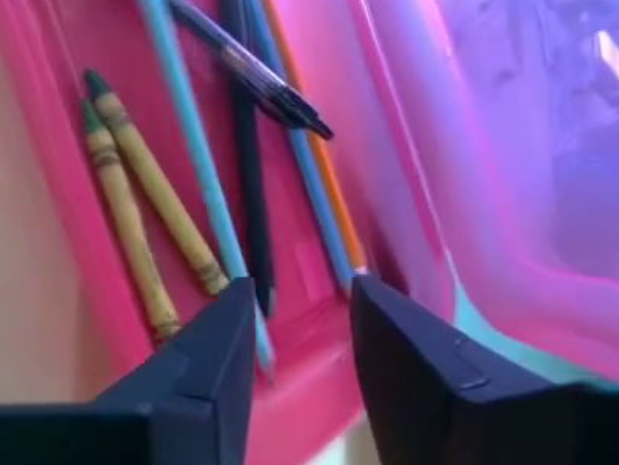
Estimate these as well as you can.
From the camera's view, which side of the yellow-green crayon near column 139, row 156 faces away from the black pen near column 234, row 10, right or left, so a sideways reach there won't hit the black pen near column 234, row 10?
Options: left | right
left
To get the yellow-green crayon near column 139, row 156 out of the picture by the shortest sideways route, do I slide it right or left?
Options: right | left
left
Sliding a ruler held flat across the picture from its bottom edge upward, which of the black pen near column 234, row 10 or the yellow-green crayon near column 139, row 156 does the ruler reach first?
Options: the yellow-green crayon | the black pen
the yellow-green crayon
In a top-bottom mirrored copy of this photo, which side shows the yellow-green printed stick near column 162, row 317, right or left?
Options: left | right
left
